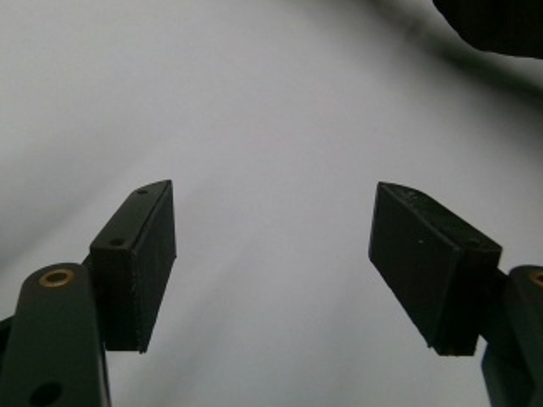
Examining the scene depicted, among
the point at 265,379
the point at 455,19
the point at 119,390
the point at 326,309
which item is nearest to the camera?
the point at 119,390

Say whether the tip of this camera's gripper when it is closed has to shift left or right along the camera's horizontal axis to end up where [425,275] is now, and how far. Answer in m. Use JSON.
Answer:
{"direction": "right", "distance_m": 0.035}

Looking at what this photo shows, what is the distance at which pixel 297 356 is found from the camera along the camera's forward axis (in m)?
0.169

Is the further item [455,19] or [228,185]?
[455,19]

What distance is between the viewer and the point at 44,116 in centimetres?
18.7

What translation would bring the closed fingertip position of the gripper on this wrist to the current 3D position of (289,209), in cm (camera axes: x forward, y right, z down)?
(9.5, 1.0, 0.1)

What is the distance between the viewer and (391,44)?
0.316 metres

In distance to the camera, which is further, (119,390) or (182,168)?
(182,168)

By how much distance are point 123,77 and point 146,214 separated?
167 mm

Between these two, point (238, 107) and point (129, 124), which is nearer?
point (129, 124)

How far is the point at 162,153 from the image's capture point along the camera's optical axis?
19.8 cm

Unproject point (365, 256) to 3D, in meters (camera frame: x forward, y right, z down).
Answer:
(0.207, 0.051, 0.029)

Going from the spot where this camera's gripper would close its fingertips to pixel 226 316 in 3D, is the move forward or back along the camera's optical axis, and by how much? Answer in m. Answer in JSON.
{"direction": "forward", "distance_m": 0.056}

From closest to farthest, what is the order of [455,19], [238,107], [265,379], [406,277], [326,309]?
[406,277] < [265,379] < [326,309] < [238,107] < [455,19]

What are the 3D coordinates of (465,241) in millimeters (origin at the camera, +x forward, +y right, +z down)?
(78, 39, 8)

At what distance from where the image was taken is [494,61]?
1.153 feet

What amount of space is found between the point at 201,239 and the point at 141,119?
0.081 meters

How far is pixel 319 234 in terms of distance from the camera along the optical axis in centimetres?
20.5

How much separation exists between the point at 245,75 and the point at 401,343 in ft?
0.611

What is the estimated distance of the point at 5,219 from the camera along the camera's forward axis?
156 mm

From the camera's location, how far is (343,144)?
24.4 centimetres

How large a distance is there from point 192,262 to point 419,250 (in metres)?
0.114

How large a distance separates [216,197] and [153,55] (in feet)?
0.362

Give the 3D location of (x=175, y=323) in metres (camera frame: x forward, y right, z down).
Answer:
(0.159, -0.042, 0.053)

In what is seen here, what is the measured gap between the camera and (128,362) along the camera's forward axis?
0.478 feet

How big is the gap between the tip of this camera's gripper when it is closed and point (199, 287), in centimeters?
7.7

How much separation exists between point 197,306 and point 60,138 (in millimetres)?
114
